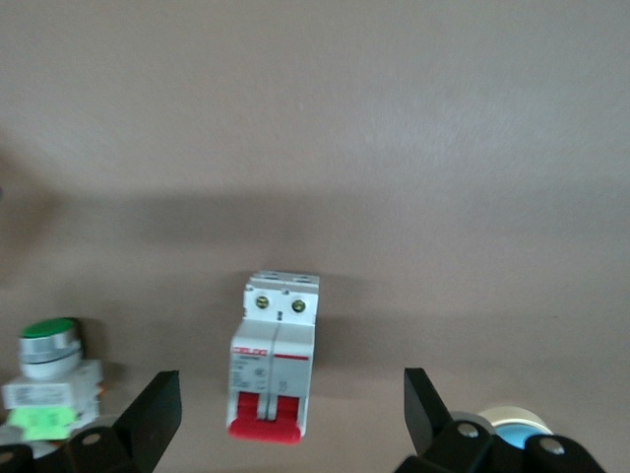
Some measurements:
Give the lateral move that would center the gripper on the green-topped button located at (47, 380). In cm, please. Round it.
14 centimeters to the left.

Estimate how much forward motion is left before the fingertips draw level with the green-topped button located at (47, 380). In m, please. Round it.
0.05 meters.

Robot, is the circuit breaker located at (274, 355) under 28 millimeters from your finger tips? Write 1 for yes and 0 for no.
1

